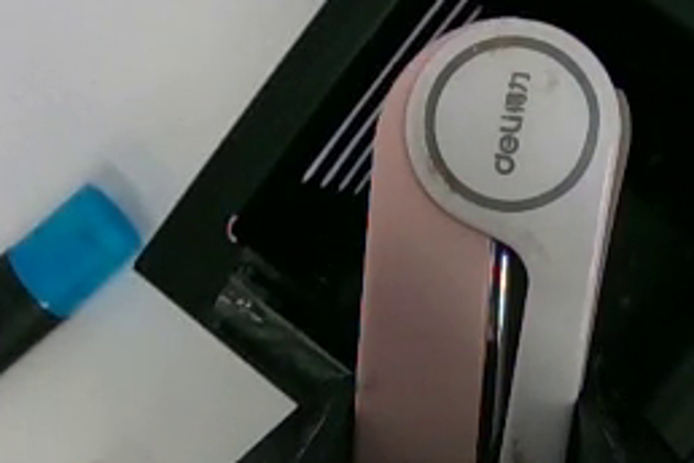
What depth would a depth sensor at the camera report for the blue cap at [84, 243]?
0.308 m

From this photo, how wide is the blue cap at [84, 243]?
0.034 m

